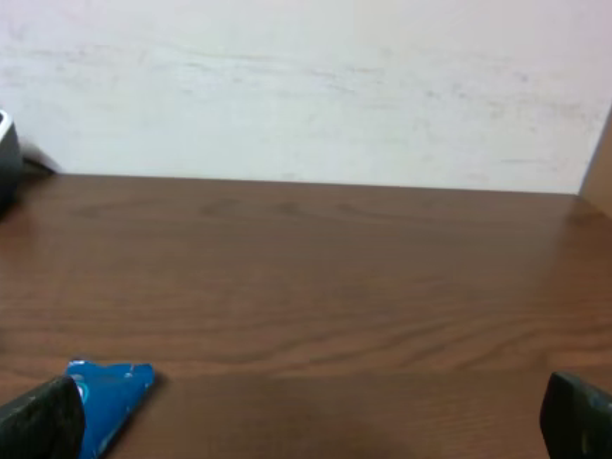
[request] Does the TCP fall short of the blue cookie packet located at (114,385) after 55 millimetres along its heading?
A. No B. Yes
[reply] B
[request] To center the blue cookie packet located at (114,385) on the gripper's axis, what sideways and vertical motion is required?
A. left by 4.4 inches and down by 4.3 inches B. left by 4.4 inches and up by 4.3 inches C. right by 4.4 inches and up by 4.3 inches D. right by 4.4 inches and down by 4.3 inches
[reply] A
